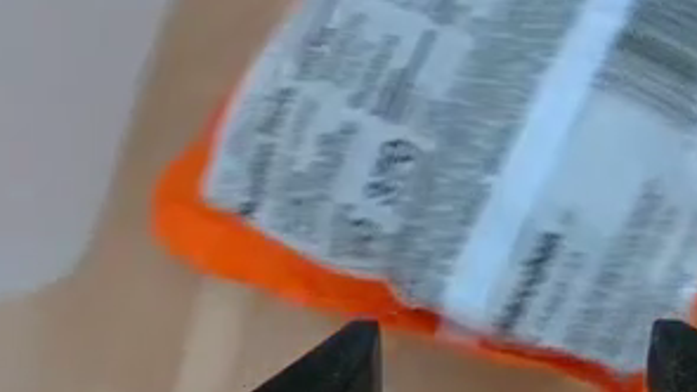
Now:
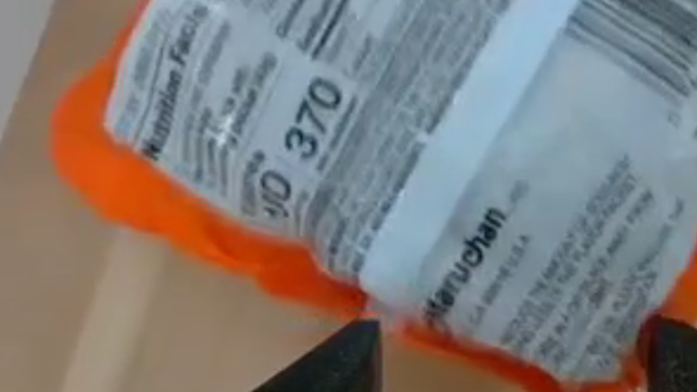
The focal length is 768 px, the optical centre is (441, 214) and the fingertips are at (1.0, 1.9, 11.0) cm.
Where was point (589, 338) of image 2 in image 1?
[637, 334]
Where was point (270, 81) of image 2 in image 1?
[353, 144]
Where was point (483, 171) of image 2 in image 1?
[537, 202]
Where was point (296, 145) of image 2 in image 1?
[376, 195]
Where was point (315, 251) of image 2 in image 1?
[394, 283]
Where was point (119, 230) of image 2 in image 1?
[218, 281]
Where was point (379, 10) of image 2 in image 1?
[439, 79]
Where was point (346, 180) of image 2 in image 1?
[422, 220]
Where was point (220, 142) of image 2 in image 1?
[310, 198]
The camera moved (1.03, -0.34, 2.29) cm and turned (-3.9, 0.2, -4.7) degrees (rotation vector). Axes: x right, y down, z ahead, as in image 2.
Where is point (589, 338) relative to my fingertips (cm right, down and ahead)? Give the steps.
In image 1: (637, 334)
Lens distortion: small
With the camera's turn undone = (637, 334) rotated by (3.9, -0.2, 4.7) degrees = (624, 296)
Parallax in y = 296 - 338 = -42 px
Pixels from centre = 296 - 214 = 82 px
Depth = (focal length × move down - pixels from centre × move ahead) / parallax = (768 × (-0.34) - 82 × 2.29) / (-42) = (-261.12 - 187.78) / (-42) = -448.9 / (-42) = 10.7 cm
Right of the camera = (x - centre x) × depth / focal length = (589 - 441) × 10.7 / 768 = 2.1 cm
Down from the camera = (y - centre y) × depth / focal length = (338 - 214) × 10.7 / 768 = 1.7 cm
From the fingertips = (right, down, depth) - fingertips = (2.1, 1.7, 10.7) - (1.0, 1.9, 11.0) = (1.1, -0.2, -0.3) cm
If I closed now, would that point be between the fingertips? yes
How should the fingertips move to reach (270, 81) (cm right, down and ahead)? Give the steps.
In image 1: (353, 144)
Lens distortion: small
With the camera's turn undone = (353, 144) rotated by (3.9, -0.2, 4.7) degrees = (358, 84)
Parallax in x = 358 - 270 = 88 px
Pixels from centre = 358 - 441 = -83 px
Depth = (focal length × move right - pixels from centre × move ahead) / parallax = (768 × 1.03 - (-83) × 2.29) / 88 = (791.04 - (-190.07)) / 88 = 981.11 / 88 = 11.1 cm
Right of the camera = (x - centre x) × depth / focal length = (270 - 441) × 11.1 / 768 = -2.5 cm
Down from the camera = (y - centre y) × depth / focal length = (81 - 214) × 11.1 / 768 = -1.9 cm
From the fingertips = (right, down, depth) - fingertips = (-2.5, -1.9, 11.1) - (1.0, 1.9, 11.0) = (-3.5, -3.8, 0.1) cm
If I closed now, would that point be between the fingertips? no
